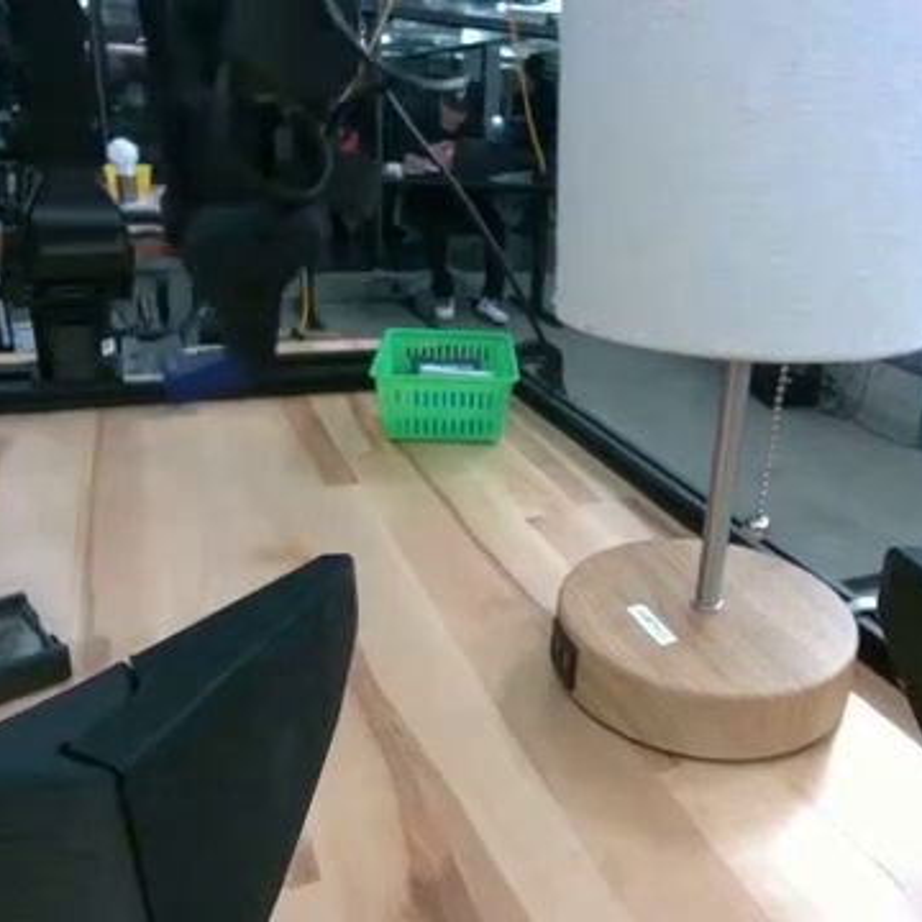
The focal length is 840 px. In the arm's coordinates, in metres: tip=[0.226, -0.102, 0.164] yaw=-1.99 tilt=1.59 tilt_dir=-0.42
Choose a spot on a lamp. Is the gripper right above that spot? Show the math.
Lamp: pixel (774, 124)
Going straight down, the gripper lands: below the picture
Gap right in the picture ≈ 0.052 m
Gap up in the picture ≈ 0.174 m
Picture right, in the arm's axes = (cos(yaw), sin(yaw)) = (cos(-1.99), sin(-1.99)) = (-0.407, -0.913)
Picture up, in the arm's axes = (-sin(yaw), cos(yaw)) = (0.913, -0.407)
Move = gap right × picture right + gap up × picture up = 0.052 × (-0.407, -0.913) + 0.174 × (0.913, -0.407) = (0.138, -0.118) m
Target = tip + move = (0.226, -0.102) + (0.138, -0.118) = (0.364, -0.220) m
Distance to move = √(0.138² + (-0.118)²) = 0.182 m
Lined up (within 0.02 m)? 0.182 ≥ 0.02, so no
